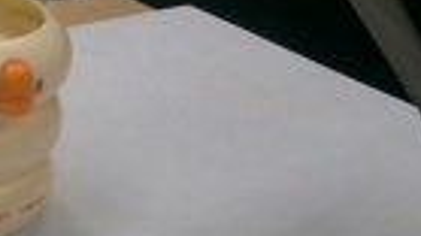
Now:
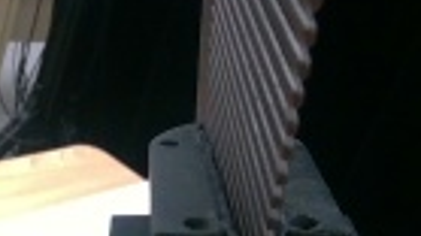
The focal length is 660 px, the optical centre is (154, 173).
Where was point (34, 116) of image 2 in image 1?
hidden
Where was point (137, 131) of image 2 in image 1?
hidden
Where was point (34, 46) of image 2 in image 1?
out of view
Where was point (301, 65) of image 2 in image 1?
on the gripper
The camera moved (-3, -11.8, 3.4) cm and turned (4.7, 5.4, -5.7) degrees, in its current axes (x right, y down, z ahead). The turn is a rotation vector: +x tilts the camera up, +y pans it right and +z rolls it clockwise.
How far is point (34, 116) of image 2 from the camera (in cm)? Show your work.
Same point in image 1: hidden, so can't triangulate
Depth by eye ~ 160.2 cm
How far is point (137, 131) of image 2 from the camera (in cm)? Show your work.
Same point in image 1: hidden, so can't triangulate
Depth by eye ~ 154.2 cm
